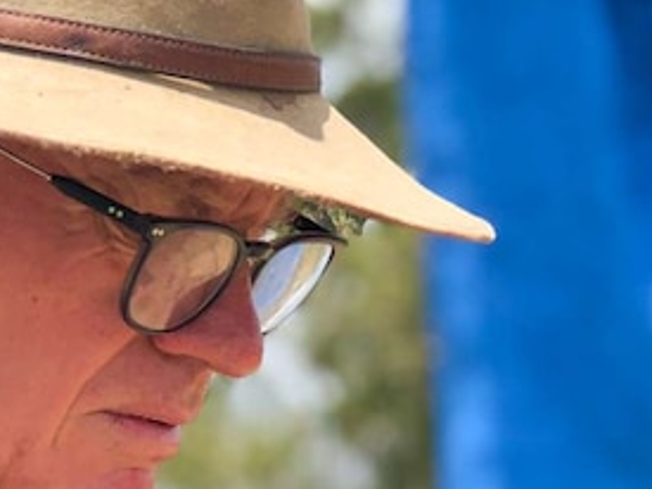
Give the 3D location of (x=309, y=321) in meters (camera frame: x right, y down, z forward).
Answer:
(-0.14, 0.63, 18.67)

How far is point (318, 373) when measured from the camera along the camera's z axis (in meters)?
19.3

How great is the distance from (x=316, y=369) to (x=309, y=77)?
57.8 ft

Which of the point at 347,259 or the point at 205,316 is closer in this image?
the point at 205,316

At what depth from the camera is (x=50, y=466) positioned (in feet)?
5.04

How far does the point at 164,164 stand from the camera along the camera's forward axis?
1.43 m

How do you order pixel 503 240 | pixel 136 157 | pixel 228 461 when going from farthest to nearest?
pixel 228 461 > pixel 503 240 > pixel 136 157

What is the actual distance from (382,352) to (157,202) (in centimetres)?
1685

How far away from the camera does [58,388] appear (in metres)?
1.53

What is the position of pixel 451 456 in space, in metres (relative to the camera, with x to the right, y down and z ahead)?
(0.28, 0.48, 5.09)

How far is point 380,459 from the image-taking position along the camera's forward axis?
20.2m

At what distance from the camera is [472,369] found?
5032mm

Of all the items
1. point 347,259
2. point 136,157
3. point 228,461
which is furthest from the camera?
point 228,461

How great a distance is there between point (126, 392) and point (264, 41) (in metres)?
0.26

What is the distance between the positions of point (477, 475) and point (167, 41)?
3615 millimetres

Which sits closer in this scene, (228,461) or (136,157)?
(136,157)

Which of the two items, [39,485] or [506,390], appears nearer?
[39,485]

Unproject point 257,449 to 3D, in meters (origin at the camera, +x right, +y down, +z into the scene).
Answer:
(-0.71, 2.11, 23.38)

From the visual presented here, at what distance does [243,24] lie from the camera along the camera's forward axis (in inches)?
60.4

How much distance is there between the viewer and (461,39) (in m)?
5.07

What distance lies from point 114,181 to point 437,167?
143 inches

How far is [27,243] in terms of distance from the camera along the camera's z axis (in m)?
1.51

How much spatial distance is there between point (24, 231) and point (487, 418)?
3.57 m
